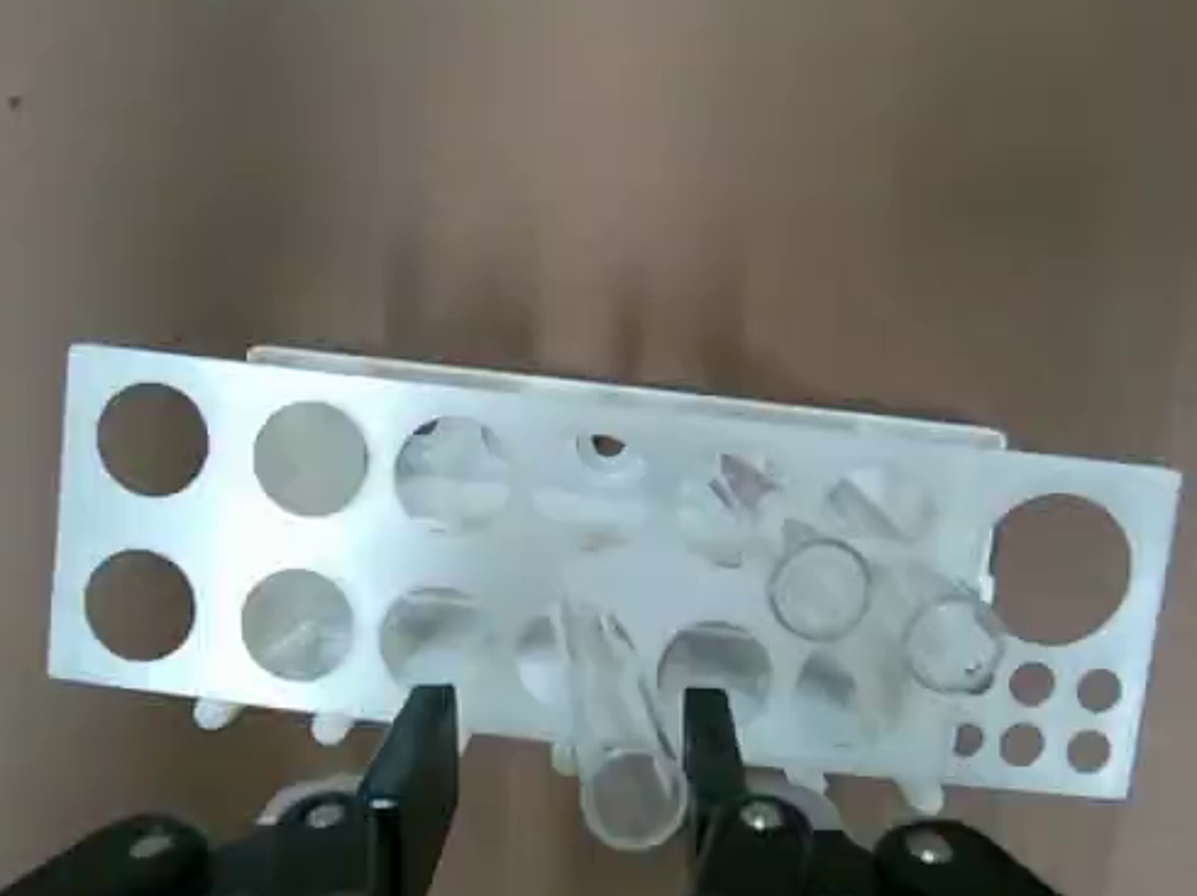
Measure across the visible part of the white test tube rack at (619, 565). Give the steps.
True span ≈ 22.0 cm
Edge pixels: (62, 517), (1155, 638)
Span in the image = sqrt((1155 - 62)^2 + (638 - 517)^2) = 1100 px
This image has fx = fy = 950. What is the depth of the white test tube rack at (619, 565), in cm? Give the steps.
Depth = focal length * true span / span in the image = 950 * 22.0 / 1100 = 19.0 cm
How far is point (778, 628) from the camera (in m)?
0.188
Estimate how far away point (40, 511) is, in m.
0.287
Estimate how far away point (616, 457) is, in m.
0.194
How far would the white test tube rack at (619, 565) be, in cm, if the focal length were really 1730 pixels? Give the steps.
Depth = focal length * true span / span in the image = 1730 * 22.0 / 1100 = 34.6 cm
